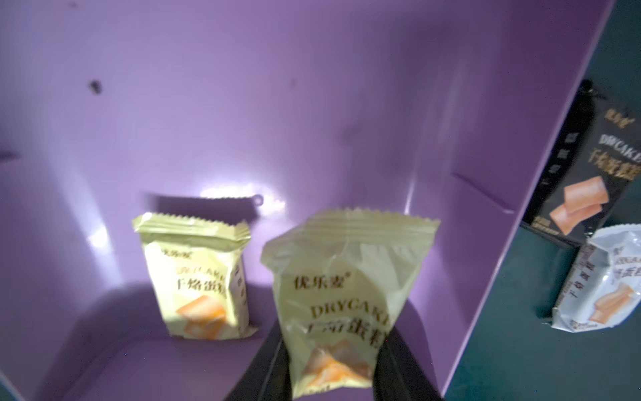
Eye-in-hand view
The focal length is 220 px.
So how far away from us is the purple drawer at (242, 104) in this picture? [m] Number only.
0.112
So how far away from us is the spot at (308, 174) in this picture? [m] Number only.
0.127
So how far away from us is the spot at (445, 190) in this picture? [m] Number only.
0.127
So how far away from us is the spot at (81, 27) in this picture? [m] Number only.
0.098
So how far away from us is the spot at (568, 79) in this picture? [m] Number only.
0.073
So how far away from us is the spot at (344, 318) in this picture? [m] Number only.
0.070
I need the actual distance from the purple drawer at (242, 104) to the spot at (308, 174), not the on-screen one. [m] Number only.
0.047
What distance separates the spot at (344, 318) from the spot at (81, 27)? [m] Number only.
0.156
